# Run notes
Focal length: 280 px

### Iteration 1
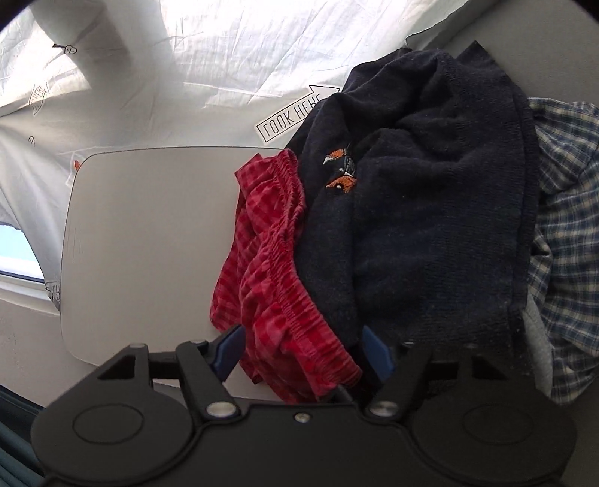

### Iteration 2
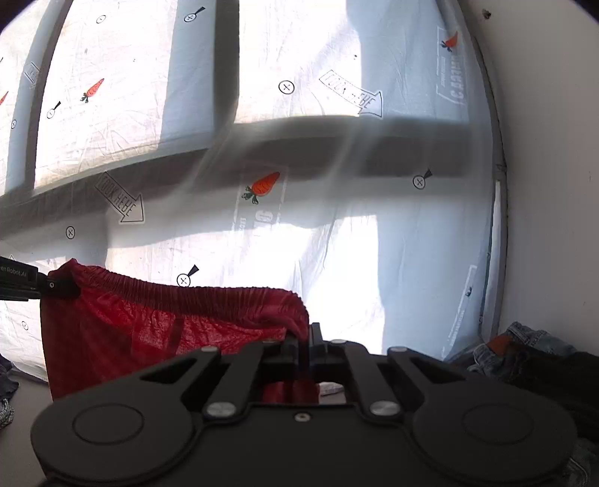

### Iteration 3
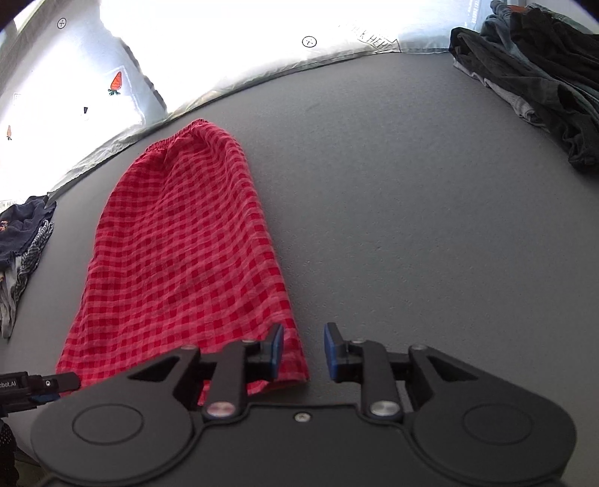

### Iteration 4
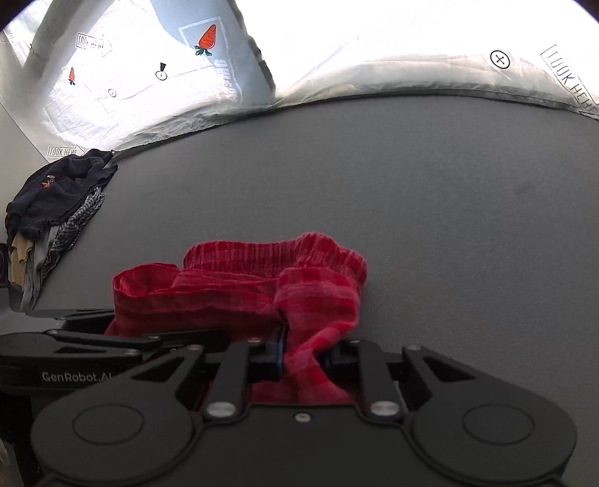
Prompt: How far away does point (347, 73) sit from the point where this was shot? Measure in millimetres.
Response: 335 millimetres

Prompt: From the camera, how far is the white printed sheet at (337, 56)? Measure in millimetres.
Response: 316 millimetres

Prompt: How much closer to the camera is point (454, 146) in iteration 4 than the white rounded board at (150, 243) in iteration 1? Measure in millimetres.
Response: 146 millimetres

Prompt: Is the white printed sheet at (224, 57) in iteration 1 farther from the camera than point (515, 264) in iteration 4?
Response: Yep

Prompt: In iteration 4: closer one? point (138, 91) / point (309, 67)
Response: Point (309, 67)

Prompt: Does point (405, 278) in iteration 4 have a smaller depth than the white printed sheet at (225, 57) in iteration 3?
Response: Yep

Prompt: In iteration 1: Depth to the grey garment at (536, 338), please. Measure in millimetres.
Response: 92 millimetres

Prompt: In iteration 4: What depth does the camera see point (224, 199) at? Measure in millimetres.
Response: 305 millimetres

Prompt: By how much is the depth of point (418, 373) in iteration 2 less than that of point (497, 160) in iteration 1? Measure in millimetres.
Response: 59 millimetres

